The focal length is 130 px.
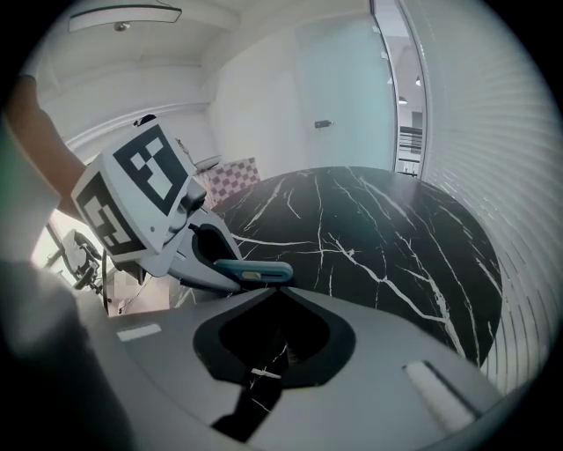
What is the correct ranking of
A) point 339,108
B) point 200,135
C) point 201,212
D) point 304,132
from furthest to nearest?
point 200,135
point 304,132
point 339,108
point 201,212

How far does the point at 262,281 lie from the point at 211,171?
1.44 meters

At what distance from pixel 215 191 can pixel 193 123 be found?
226.7 cm

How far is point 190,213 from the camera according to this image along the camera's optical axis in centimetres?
12.3

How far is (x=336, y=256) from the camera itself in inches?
7.37

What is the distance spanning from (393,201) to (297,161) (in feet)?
5.94

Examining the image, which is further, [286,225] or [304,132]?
[304,132]

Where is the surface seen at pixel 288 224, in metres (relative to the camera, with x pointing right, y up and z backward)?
(0.015, -0.003, -0.286)

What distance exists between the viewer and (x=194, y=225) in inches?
5.39

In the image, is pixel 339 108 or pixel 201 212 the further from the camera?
pixel 339 108

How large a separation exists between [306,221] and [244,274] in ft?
0.56

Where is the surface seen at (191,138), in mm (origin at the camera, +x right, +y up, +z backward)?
(-1924, 1785, -2220)

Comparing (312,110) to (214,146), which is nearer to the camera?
(312,110)

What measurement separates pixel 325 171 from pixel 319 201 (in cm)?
32.9

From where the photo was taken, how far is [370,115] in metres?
1.07

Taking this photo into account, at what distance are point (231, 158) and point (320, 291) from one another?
3.00 m

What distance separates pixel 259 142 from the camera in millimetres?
2003

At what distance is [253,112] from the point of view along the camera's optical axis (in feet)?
5.65

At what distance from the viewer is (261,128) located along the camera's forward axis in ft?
6.00

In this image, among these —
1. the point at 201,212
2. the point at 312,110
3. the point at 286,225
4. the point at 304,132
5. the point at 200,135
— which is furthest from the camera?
the point at 200,135

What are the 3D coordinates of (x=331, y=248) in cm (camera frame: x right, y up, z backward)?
(7.9, -4.2, -20.3)

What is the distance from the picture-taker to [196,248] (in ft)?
0.42

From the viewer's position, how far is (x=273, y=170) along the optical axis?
2.19 meters
